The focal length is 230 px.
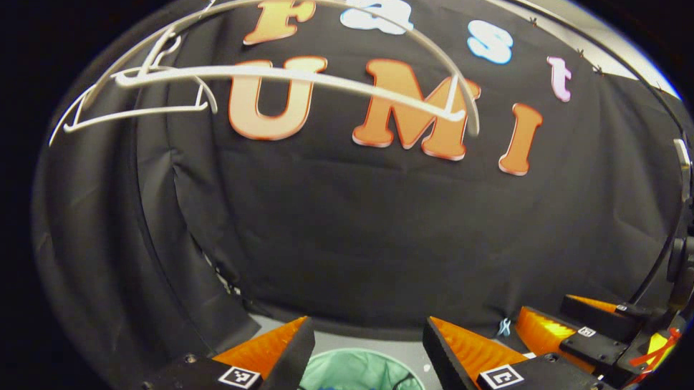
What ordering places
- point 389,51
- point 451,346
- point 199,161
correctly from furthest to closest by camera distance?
point 199,161 → point 389,51 → point 451,346

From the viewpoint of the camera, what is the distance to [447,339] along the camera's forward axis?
0.300 feet

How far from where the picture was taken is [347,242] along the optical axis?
0.799 ft

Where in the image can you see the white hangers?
[286, 76]

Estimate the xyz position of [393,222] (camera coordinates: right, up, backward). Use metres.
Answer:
(0.048, -0.032, -0.230)

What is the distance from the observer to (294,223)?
245 millimetres

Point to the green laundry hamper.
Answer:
[373,369]

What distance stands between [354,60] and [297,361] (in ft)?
0.855

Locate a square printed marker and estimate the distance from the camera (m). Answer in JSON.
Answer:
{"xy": [238, 378], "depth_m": 0.050}

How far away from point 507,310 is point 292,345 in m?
0.344

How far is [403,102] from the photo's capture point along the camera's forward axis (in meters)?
0.185

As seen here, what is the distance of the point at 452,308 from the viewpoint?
25.8 centimetres

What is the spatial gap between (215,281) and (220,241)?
66 mm

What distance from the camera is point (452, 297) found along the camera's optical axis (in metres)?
0.252

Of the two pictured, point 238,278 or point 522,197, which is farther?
point 238,278

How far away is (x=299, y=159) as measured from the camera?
0.223 m

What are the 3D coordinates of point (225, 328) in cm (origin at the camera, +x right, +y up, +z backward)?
(-18.8, -21.0, -24.6)

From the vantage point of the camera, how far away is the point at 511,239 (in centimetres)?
22.1

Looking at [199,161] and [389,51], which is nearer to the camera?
[389,51]

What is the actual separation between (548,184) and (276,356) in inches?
12.54
